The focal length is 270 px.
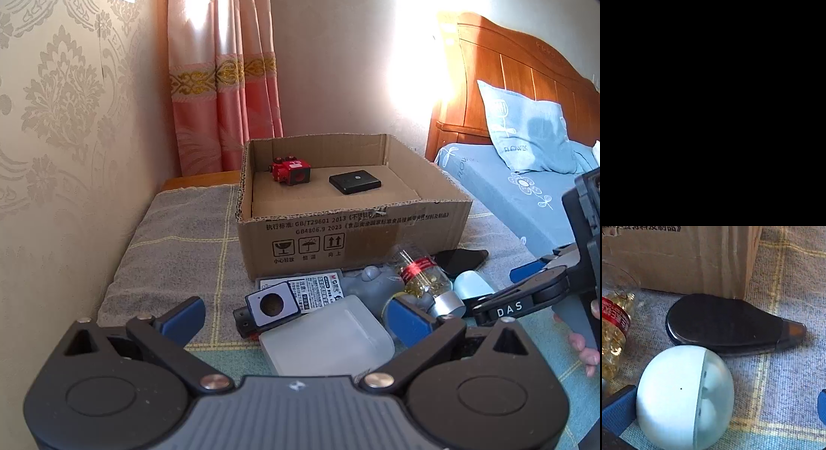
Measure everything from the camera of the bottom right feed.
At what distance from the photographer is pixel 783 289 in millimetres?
195

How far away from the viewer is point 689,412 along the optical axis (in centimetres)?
11.5

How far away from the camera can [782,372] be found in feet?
0.527

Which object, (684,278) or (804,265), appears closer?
(684,278)

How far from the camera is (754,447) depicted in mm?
138

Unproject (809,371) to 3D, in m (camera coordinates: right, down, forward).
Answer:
(0.058, 0.021, 0.159)

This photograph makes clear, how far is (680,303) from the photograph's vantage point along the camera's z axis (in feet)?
0.573

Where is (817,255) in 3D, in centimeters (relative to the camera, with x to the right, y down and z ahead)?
(8.8, -7.0, 21.6)

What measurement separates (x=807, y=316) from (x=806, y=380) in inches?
1.88

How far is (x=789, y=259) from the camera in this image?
0.691 ft

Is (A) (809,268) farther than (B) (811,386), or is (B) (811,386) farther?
(A) (809,268)

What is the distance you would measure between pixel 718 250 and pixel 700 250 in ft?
0.035

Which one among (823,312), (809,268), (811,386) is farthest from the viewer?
(809,268)

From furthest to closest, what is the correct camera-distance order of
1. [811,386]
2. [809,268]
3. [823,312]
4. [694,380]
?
[809,268], [823,312], [811,386], [694,380]

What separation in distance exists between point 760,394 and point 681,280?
0.086 metres

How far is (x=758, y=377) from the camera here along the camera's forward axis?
0.159 m

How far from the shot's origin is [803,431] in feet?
0.462

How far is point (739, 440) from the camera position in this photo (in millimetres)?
140

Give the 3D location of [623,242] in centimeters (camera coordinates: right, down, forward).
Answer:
(-5.6, -5.7, 15.5)

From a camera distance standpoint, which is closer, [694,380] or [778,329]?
[694,380]

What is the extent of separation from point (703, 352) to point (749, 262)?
0.222ft

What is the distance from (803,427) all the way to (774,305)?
87mm

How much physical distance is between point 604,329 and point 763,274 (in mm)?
125
